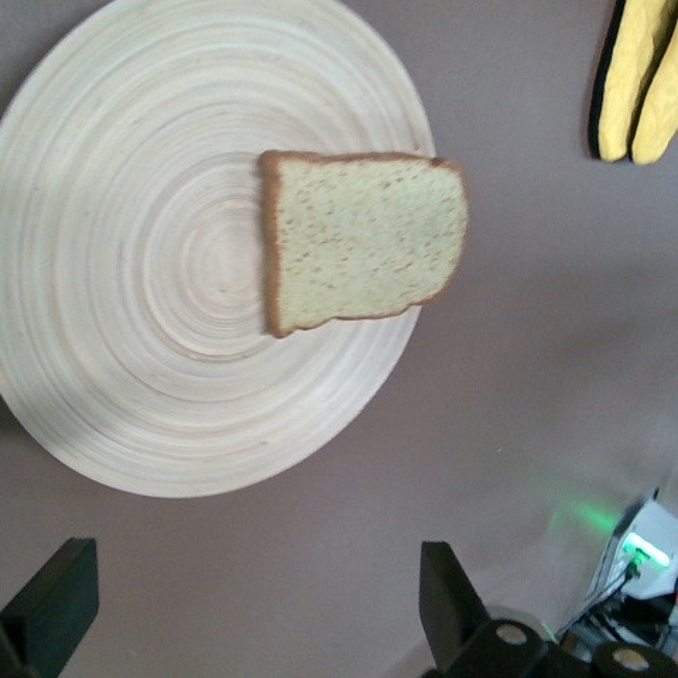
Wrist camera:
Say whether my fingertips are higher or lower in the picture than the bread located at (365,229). lower
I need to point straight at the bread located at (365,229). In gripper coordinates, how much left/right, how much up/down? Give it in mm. 55 millimeters right, 120 millimeters up
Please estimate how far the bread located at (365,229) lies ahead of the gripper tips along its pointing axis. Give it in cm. 20.0 centimeters
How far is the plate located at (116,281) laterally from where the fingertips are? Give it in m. 0.087 meters left
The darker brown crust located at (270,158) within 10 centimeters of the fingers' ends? nope
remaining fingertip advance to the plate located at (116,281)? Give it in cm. 14.1 centimeters
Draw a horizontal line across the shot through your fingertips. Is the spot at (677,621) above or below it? below
